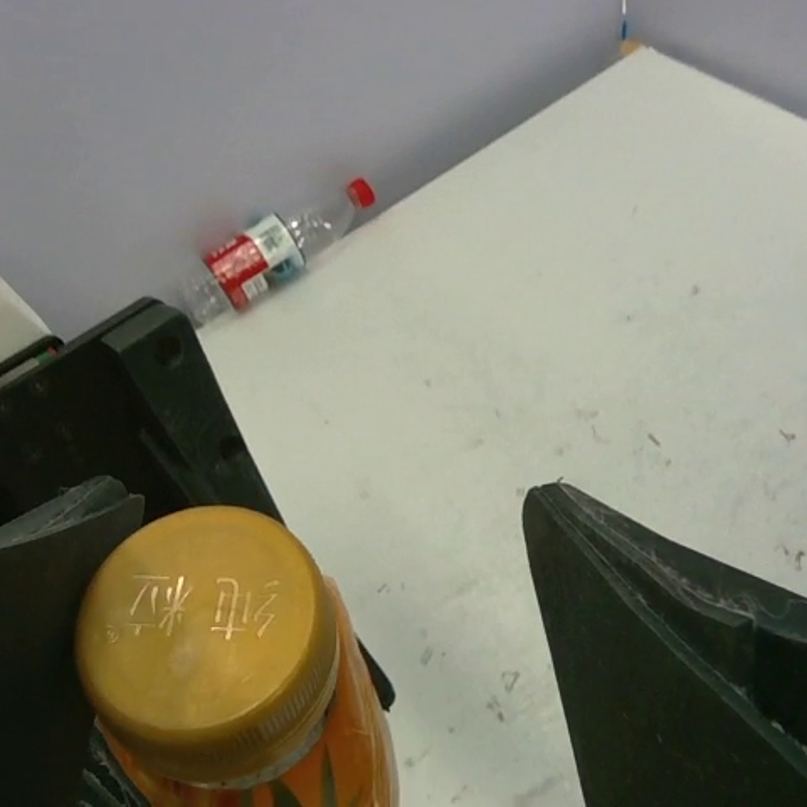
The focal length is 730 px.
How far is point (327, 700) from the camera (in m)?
0.103
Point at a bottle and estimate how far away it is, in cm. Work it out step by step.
Pixel: (263, 259)
Edge pixels: (260, 219), (296, 276)
Apparent size = √((296 − 260)² + (276 − 219)²) = 67 px
Real size ≈ 6.8 cm
Depth = focal length × real size ÷ apparent size = 730 × 6.8 ÷ 67 = 74.1 cm
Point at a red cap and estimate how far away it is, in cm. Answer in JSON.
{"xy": [362, 194], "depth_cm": 77.1}
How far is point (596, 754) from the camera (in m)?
0.111
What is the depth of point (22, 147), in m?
0.613
